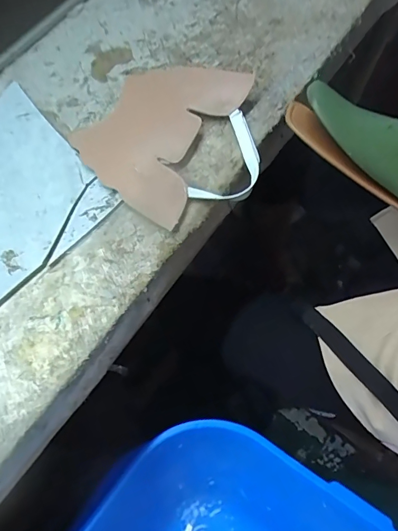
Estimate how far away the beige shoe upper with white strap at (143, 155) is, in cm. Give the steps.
Edges: (74, 132), (249, 132)
Actual span ≈ 19.2 cm
Span in pixels = 249 − 74 = 175 px
Focal length ≈ 420 px
Distance from the camera = focal length × actual span / span in pixels = 420 × 19.2 / 175 = 46.1 cm
